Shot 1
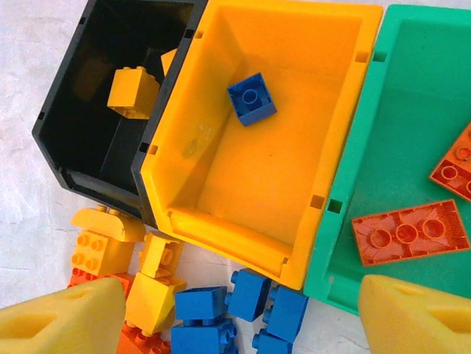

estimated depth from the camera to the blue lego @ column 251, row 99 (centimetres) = 26.5
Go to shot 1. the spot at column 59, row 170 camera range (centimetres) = 27.7
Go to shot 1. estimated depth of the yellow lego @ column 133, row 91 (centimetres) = 28.7
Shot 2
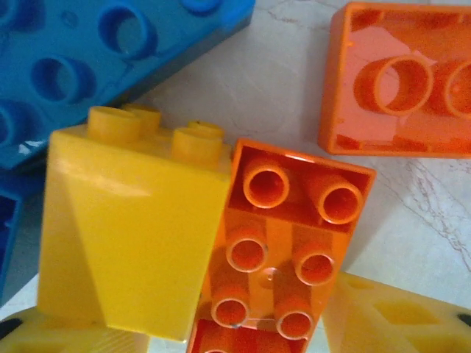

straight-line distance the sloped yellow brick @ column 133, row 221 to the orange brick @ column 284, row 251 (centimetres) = 3.7
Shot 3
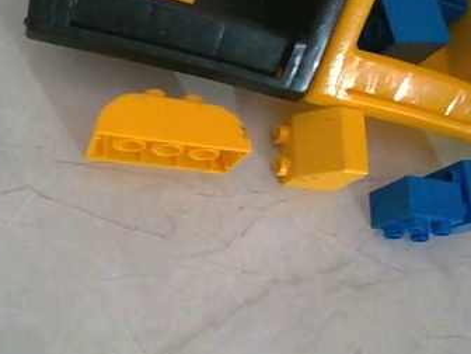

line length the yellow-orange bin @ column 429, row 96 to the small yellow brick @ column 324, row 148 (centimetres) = 6.0
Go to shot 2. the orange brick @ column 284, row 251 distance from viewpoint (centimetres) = 7.2
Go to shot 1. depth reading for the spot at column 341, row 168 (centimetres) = 16.7
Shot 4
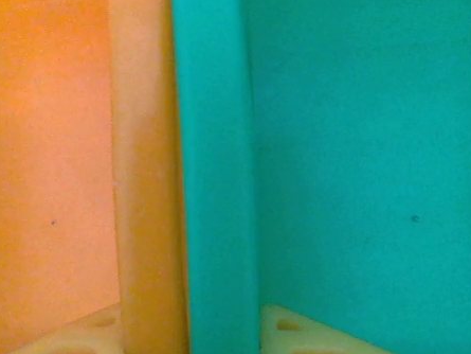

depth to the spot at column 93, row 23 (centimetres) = 13.8
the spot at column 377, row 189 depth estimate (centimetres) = 13.3
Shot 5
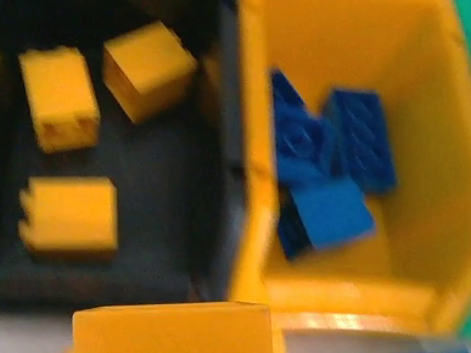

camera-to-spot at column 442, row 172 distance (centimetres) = 26.1
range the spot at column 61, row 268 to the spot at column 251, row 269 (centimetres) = 8.2
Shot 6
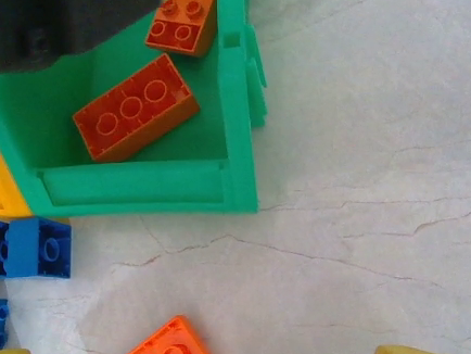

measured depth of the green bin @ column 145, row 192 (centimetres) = 20.0
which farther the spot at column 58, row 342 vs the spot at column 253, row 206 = spot at column 58, row 342
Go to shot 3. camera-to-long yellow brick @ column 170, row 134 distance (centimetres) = 21.4
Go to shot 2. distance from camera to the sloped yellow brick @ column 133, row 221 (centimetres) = 5.5
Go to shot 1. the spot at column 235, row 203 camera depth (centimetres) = 26.3
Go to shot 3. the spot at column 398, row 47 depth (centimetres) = 27.8
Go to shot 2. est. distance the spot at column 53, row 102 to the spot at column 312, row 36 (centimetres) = 6.2
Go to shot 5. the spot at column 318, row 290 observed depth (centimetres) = 22.1
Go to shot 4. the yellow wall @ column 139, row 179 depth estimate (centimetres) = 6.4
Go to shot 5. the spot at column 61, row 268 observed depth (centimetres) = 19.5
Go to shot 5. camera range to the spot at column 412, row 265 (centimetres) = 27.3
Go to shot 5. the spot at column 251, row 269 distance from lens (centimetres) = 20.4
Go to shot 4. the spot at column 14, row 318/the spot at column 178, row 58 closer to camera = spot at column 178, row 58
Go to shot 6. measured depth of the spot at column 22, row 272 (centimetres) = 21.1
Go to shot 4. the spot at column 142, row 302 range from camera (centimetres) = 6.5
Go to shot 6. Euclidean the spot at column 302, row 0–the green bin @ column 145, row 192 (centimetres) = 14.6
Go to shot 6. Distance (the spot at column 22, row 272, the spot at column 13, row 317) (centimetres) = 4.9
